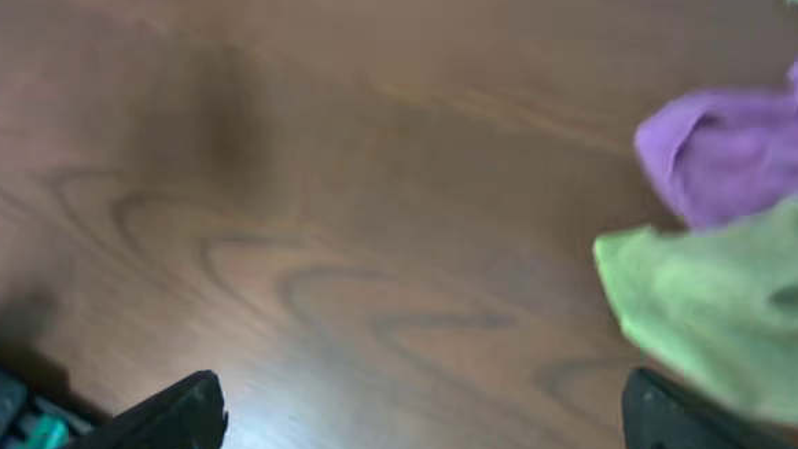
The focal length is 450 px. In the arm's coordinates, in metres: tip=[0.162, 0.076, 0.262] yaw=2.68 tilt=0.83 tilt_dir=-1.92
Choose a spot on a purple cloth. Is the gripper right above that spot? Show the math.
Purple cloth: pixel (739, 147)
Where the gripper would land: (460, 422)
Offset right in the image ≈ 0.227 m
Offset up in the image ≈ 0.201 m
Image right, in the arm's axes = (cos(yaw), sin(yaw)) = (cos(2.68), sin(2.68)) = (-0.895, 0.445)
Image up, in the arm's axes = (-sin(yaw), cos(yaw)) = (-0.445, -0.895)
Move = offset right · image right + offset up · image up = 0.227 · (-0.895, 0.445) + 0.201 · (-0.445, -0.895) = (-0.293, -0.079) m
New position = tip + move = (0.162, 0.076) + (-0.293, -0.079) = (-0.131, -0.003) m
Distance to move = √((-0.293)² + (-0.079)²) = 0.303 m
Lined up (within 0.02 m)? 0.303 ≥ 0.02, so no
